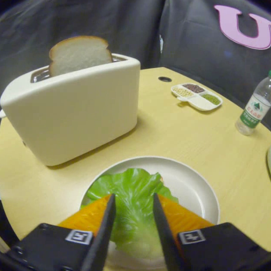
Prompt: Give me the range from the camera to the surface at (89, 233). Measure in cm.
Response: That's 6.1 cm.

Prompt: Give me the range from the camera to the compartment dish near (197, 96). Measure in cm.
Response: That's 41.3 cm.

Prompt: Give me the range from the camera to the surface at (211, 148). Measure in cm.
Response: That's 28.9 cm.

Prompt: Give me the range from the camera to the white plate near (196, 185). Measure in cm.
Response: That's 19.6 cm.

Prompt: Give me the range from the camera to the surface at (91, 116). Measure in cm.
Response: That's 20.3 cm.

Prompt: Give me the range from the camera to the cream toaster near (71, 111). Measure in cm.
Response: That's 17.4 cm.

